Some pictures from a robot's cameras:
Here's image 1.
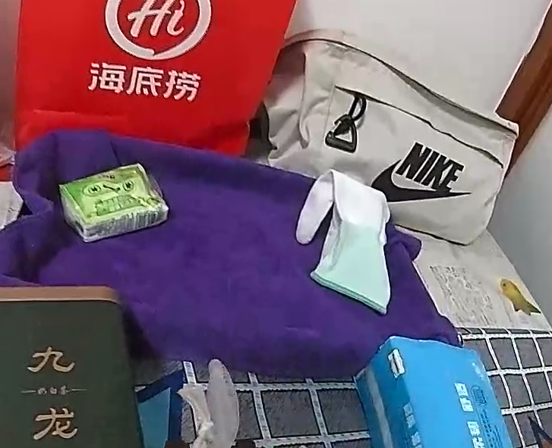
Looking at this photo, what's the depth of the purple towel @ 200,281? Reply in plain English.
The purple towel @ 200,281 sits about 34 cm away.
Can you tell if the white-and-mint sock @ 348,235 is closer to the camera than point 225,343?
Nope
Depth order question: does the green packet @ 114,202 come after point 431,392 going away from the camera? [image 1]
Yep
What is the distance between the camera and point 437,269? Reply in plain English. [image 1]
Somewhere near 51 cm.
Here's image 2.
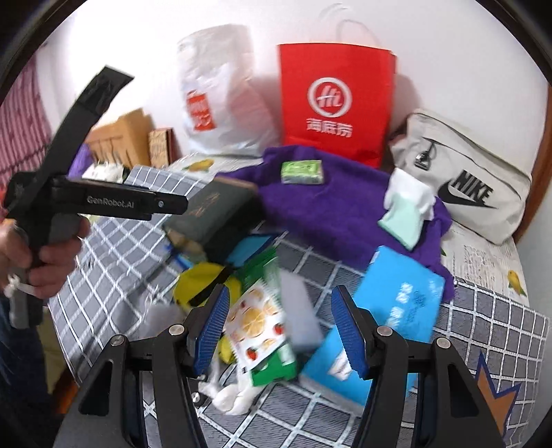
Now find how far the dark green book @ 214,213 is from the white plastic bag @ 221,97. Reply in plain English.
I'd say 28 cm.
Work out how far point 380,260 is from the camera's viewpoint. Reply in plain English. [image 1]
Close to 39 cm.
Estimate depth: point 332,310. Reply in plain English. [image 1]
Maybe 37 cm.
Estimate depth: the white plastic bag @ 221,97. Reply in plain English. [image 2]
It's about 35 cm away.
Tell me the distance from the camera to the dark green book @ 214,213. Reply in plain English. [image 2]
That's 25 cm.
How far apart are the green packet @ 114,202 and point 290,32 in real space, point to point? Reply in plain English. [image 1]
The distance is about 32 cm.
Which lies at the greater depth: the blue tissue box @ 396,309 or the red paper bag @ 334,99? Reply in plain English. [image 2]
The red paper bag is the farther one.
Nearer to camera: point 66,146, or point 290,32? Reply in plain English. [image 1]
Going with point 66,146.
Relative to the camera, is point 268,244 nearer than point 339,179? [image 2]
Yep
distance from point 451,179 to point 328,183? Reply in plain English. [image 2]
About 24 cm.
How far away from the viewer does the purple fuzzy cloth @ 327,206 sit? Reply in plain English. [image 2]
34 cm from the camera.
